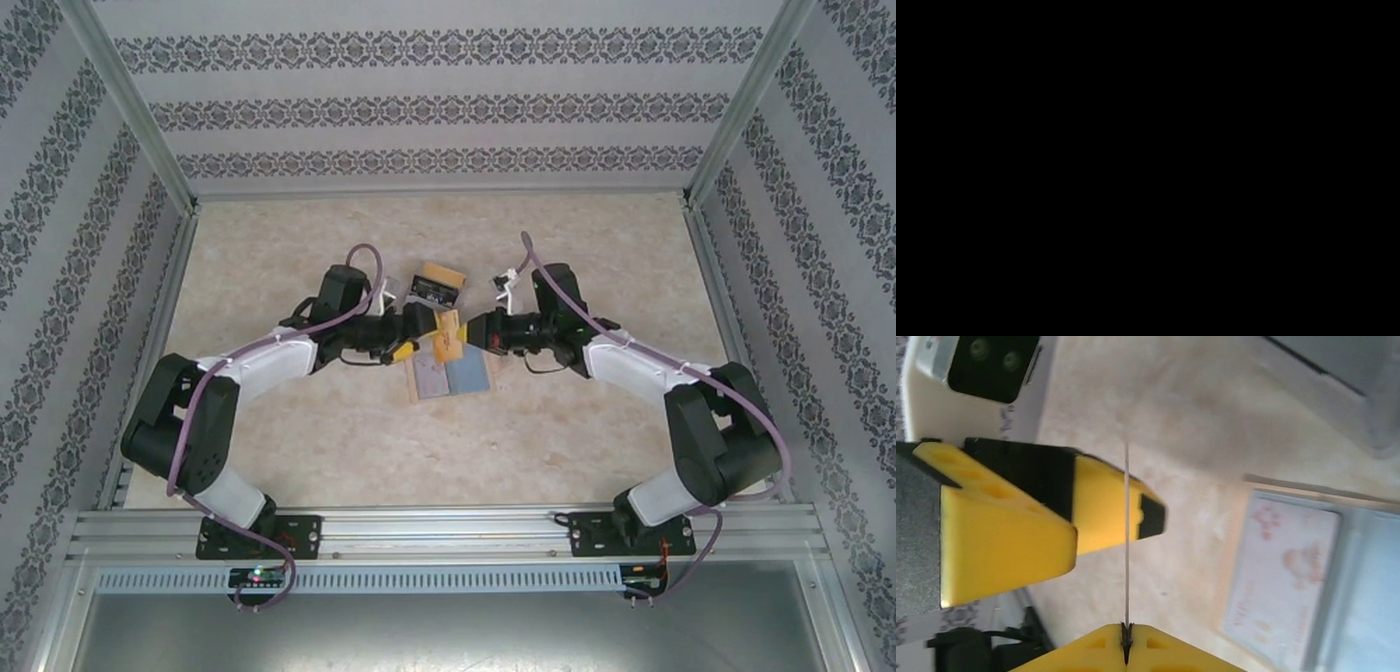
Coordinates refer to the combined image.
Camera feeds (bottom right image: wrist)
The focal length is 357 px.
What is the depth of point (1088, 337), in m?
0.49
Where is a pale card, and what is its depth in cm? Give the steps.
Pixel: (1279, 579)
Opposite edges: (1258, 652), (1297, 506)
Apparent size = √((1297 - 1258)² + (652 - 506)²) = 151 px
Actual size ≈ 8.9 cm
Depth = focal length · actual size / apparent size = 357 · 8.9 / 151 = 21.0 cm
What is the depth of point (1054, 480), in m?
0.20
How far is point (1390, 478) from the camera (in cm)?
16.5
